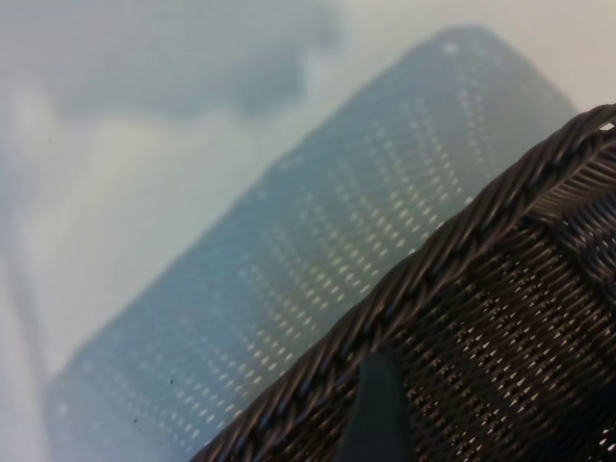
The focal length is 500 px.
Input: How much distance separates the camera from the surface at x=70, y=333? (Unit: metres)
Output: 0.236 metres
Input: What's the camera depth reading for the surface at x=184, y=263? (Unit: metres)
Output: 0.241 metres
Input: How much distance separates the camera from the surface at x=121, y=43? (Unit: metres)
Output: 0.234 metres
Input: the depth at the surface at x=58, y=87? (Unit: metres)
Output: 0.231 metres
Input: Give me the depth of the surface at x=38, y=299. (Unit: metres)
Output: 0.234 metres
